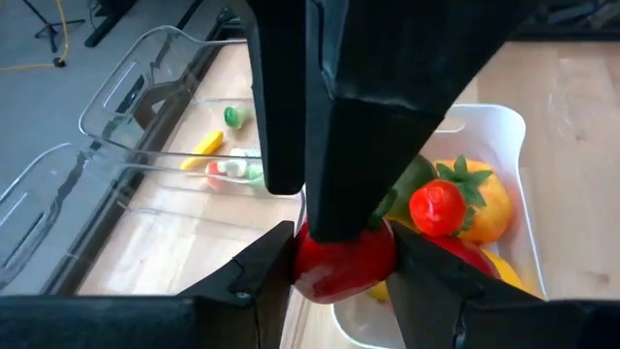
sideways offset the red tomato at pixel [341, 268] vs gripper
Left by 0.2 cm
